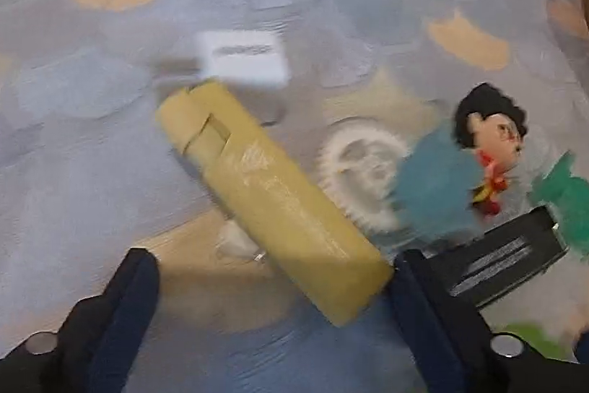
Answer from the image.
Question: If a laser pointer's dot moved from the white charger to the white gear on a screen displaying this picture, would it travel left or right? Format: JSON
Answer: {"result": "right"}

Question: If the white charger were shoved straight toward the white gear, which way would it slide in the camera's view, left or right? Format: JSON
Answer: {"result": "right"}

